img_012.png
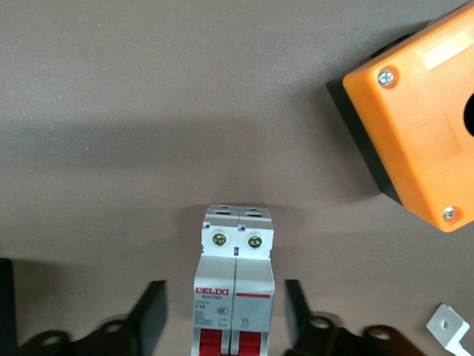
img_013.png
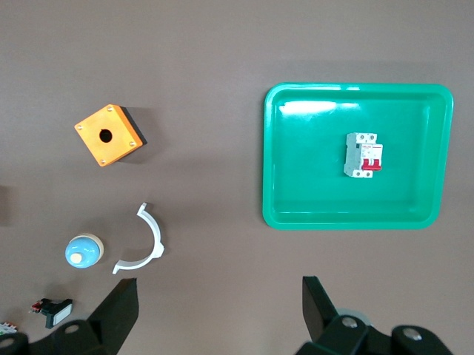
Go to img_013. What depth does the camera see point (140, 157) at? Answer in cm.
~53.2cm
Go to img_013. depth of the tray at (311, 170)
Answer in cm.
~54.3cm
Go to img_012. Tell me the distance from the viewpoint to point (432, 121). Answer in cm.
~12.0cm
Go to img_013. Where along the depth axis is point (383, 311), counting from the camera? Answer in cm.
~60.1cm
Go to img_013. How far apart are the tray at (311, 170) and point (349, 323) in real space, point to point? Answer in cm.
~45.6cm
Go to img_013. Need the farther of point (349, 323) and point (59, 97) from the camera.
Point (59, 97)
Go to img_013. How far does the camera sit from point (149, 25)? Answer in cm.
~49.1cm
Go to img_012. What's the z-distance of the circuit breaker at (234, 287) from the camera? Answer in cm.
~13.7cm
